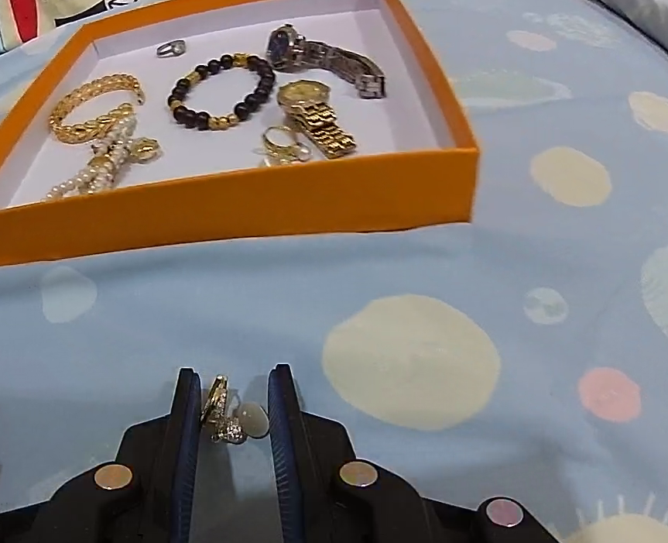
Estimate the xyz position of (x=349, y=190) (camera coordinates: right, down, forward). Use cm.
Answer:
(0.5, -2.5, 14.6)

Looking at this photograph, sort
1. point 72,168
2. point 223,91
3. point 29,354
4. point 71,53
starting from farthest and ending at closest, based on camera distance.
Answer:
point 71,53 → point 223,91 → point 72,168 → point 29,354

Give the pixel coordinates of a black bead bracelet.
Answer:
(221, 95)

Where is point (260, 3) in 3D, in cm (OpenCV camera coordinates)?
(-4.1, -17.5, 27.7)

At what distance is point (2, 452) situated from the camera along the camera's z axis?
0.12 m

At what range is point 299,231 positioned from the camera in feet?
0.52

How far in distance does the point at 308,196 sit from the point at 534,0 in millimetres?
278

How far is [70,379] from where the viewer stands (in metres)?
0.13

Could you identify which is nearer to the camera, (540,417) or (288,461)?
(288,461)

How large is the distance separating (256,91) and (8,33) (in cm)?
39.9

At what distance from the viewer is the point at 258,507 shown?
10.7 cm

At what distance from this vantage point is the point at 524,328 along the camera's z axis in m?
0.13

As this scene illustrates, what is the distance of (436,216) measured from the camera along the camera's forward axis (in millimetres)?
156

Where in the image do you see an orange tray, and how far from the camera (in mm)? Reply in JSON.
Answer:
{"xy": [202, 219], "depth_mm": 151}

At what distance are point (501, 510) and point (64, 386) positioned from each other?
0.13 m

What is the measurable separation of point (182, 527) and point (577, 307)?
123 mm

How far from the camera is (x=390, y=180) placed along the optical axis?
14.3 cm

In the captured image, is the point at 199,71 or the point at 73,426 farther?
the point at 199,71

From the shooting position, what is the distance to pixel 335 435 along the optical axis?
0.309 feet
